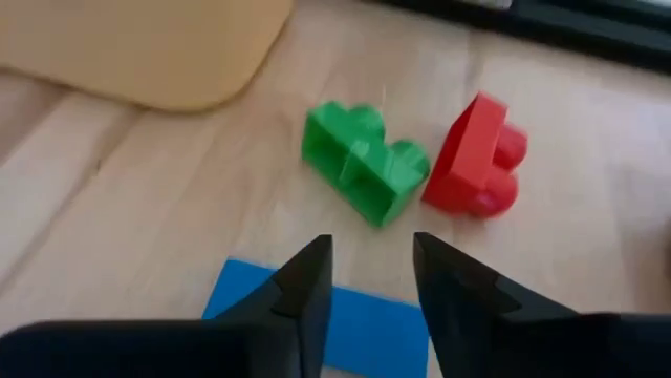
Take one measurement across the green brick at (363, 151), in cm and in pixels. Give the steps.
Real size ≈ 4.0 cm
Endpoints: (331, 185), (384, 131)
Size in the image = sqrt((384 - 331)^2 + (185 - 131)^2) = 76 px
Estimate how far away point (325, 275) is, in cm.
8.5
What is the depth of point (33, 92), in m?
0.196
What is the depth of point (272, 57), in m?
0.235
